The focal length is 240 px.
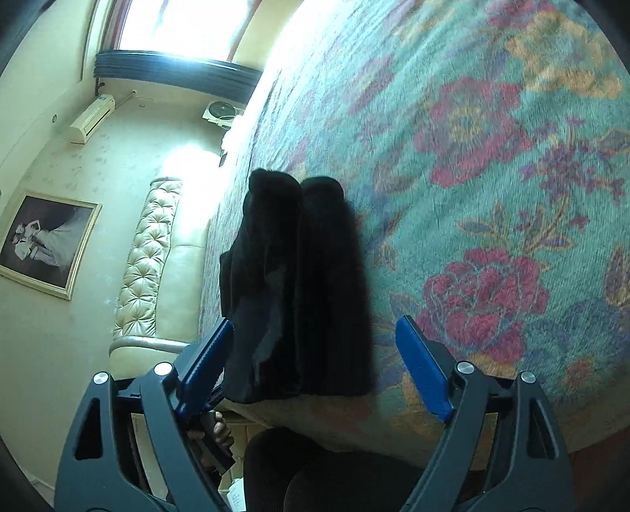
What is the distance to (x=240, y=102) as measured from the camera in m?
2.541

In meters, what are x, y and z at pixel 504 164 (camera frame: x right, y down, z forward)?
(0.092, -0.045, 0.085)

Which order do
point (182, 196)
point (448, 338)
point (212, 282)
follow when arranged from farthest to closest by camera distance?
point (182, 196) > point (212, 282) > point (448, 338)

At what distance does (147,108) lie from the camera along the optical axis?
2.153 m

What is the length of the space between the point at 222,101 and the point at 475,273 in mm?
3349

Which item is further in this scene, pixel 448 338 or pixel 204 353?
pixel 448 338

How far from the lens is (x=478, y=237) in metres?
0.097

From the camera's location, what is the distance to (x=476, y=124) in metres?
0.098

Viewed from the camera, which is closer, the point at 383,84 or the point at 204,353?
the point at 204,353

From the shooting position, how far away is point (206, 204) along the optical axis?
1.575 m

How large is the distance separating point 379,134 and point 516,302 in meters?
0.154

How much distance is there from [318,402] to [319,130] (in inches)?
11.45

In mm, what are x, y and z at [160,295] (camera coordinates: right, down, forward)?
(-924, 234, 1195)

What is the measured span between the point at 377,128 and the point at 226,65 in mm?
3100

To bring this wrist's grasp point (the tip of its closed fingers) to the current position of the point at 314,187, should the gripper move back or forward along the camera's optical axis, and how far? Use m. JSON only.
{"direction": "forward", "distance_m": 0.058}

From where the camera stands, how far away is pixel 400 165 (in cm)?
15.0

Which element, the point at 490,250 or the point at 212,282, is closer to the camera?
the point at 490,250

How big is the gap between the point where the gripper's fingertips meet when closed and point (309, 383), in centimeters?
5.7

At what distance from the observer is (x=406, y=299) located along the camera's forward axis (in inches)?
5.19

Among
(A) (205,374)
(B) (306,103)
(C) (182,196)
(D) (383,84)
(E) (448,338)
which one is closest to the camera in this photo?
(A) (205,374)

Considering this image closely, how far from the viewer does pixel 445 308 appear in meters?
0.108

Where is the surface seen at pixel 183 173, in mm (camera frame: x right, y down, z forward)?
(-1061, -656, 1625)

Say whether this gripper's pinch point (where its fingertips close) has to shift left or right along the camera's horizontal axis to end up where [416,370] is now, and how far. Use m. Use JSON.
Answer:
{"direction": "right", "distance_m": 0.039}

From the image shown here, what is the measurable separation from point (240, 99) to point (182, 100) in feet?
2.774

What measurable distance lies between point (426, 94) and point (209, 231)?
60.12 inches

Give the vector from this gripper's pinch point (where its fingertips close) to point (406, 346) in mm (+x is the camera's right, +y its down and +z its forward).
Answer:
(38, 3, -35)

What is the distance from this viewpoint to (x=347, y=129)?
20.8 cm
